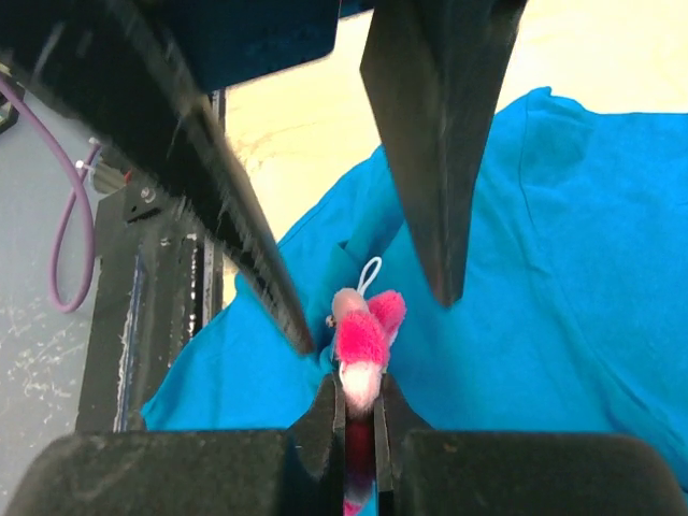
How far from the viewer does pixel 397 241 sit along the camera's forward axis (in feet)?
0.866

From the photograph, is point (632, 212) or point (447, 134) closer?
point (447, 134)

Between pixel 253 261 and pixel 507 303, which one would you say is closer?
pixel 253 261

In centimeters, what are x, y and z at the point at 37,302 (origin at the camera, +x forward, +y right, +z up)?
(45.3, -29.0, -4.2)

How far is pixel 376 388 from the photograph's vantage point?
119 millimetres

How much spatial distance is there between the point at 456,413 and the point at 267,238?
6.25 inches

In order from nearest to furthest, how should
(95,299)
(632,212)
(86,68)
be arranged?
(86,68)
(632,212)
(95,299)

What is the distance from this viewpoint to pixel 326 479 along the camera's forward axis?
0.205 ft

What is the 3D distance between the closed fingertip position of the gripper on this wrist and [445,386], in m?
0.096

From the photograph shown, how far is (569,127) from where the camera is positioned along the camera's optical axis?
0.240 metres

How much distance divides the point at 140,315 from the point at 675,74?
387 millimetres

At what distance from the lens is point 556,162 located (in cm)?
24.2

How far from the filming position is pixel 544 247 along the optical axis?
0.754 ft

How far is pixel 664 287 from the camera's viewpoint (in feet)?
0.649

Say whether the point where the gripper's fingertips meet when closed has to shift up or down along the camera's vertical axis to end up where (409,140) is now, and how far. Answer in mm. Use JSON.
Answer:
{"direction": "up", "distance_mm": 65}

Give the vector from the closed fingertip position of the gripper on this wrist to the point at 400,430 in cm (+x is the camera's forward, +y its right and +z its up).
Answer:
(-5.6, 0.5, 0.4)

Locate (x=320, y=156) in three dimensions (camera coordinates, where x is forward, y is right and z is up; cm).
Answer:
(34.5, -1.6, 7.4)

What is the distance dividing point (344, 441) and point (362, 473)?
0.039ft

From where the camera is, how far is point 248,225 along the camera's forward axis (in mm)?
96

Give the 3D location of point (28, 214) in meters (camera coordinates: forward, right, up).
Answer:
(0.534, -0.350, 0.048)

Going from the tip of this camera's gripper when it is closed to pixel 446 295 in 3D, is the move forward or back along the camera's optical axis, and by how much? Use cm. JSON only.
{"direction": "back", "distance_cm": 1.9}

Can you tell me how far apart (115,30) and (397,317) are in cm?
11.6

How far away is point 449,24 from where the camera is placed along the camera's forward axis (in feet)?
0.260

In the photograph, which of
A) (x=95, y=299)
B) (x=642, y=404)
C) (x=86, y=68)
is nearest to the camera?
(x=86, y=68)

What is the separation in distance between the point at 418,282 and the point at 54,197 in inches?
17.67

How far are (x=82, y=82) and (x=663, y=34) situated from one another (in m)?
0.294

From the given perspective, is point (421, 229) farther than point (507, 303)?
No
